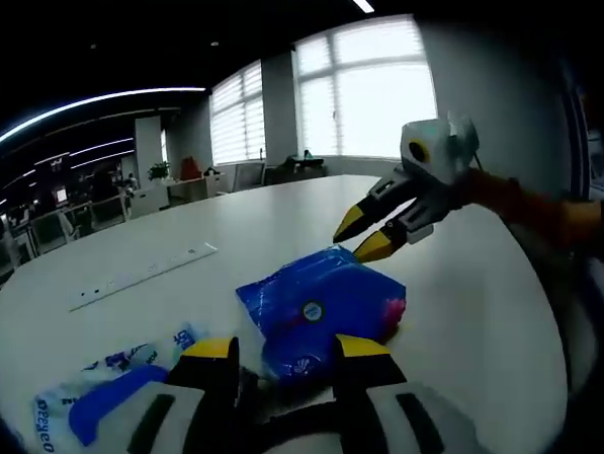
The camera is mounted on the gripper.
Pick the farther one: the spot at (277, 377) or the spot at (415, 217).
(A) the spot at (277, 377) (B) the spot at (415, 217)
B

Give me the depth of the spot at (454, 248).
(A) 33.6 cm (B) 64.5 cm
A

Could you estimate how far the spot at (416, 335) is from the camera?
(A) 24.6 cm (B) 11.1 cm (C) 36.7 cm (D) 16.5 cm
D

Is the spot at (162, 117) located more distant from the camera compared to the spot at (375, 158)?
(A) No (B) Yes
B

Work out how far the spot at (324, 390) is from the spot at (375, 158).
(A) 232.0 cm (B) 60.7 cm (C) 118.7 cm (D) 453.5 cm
A

